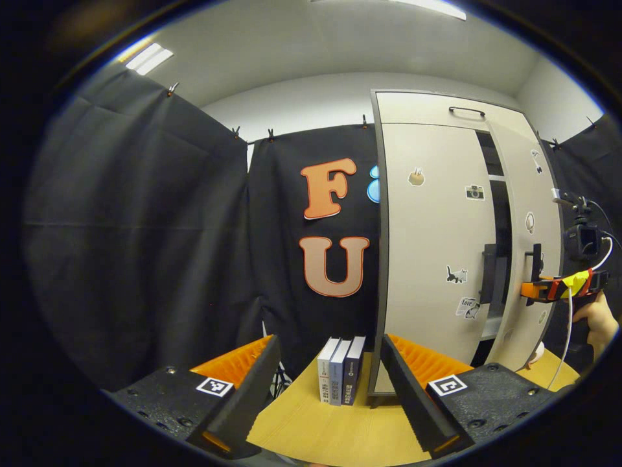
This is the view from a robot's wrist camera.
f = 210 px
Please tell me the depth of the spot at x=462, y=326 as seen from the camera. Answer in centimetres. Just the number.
33.5
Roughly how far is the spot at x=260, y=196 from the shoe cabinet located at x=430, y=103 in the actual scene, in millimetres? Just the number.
900
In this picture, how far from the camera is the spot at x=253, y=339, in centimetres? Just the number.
90.8
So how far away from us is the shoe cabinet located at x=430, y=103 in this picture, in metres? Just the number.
0.389
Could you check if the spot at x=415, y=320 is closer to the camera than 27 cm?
No.
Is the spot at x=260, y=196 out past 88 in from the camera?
No.
